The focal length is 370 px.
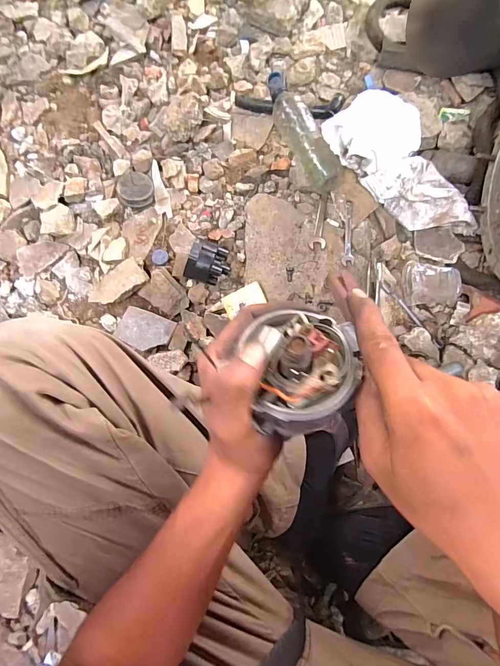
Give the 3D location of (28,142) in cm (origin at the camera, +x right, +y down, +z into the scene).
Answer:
(-43.7, -37.7, 72.6)

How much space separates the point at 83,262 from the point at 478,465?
27.19 inches

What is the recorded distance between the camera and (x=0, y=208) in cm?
69.3

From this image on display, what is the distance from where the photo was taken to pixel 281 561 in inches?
22.05

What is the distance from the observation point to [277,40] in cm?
71.7

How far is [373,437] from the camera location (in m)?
0.205

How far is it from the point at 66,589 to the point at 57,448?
146mm

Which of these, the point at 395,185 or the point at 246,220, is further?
the point at 246,220

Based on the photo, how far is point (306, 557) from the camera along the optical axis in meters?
0.542

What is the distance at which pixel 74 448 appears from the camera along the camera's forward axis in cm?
27.6

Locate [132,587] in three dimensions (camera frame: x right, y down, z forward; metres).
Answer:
(-0.089, 0.192, 0.277)

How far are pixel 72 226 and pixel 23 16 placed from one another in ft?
1.617

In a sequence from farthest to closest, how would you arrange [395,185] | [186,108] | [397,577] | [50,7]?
[50,7], [186,108], [395,185], [397,577]

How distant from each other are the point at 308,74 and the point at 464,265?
471 millimetres

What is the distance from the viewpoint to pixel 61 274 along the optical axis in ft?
2.222

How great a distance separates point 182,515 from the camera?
25.8cm

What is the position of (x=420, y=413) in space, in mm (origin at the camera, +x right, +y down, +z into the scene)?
(82, 39, 177)

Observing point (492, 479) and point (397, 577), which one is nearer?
point (492, 479)

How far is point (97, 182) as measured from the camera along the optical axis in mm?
707

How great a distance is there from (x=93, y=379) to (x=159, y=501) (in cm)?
11.7

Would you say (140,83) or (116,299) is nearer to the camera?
(116,299)

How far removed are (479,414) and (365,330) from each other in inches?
2.77

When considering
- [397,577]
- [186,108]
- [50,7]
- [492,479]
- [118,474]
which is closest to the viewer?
[492,479]
